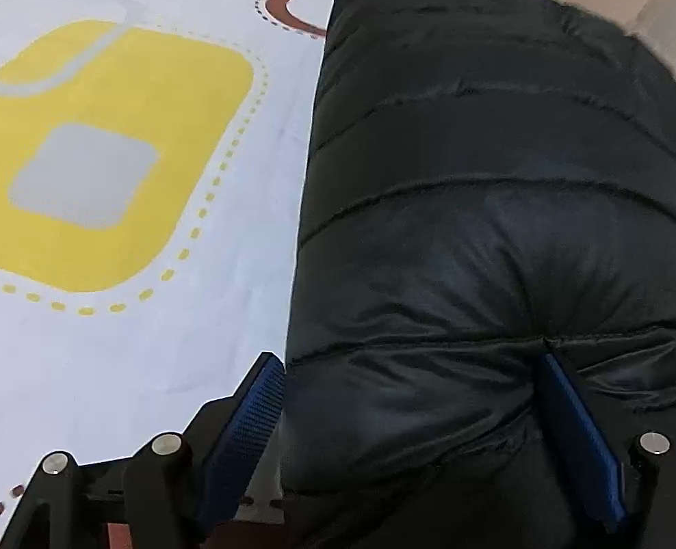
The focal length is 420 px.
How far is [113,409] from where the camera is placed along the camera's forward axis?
0.396 feet

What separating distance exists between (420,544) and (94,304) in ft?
0.437

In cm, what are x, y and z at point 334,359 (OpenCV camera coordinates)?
(-0.1, 2.2, 10.8)

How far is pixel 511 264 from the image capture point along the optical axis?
10.1cm

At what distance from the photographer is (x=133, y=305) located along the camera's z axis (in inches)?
5.68

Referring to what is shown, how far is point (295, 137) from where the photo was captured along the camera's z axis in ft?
0.736

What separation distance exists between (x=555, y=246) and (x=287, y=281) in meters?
0.105

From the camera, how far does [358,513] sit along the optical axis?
9.1 cm

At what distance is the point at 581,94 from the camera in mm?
119

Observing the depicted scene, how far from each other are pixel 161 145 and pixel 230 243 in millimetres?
69

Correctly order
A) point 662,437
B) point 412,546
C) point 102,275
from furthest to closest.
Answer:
point 102,275 → point 412,546 → point 662,437

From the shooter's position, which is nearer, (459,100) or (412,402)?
(412,402)

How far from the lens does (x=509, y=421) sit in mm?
95

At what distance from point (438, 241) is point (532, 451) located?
5.9cm

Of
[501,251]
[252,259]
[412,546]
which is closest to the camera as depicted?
[412,546]

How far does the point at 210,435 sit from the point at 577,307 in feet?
0.315

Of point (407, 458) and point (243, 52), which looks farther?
point (243, 52)

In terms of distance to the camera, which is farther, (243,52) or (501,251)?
(243,52)

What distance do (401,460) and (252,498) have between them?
2.24 inches

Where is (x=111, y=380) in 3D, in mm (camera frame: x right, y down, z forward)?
(-79, 36, 126)

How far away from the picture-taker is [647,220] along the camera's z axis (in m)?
0.104

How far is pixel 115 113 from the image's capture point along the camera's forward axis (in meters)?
0.192

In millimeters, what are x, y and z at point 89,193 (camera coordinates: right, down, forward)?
(-113, -34, 162)
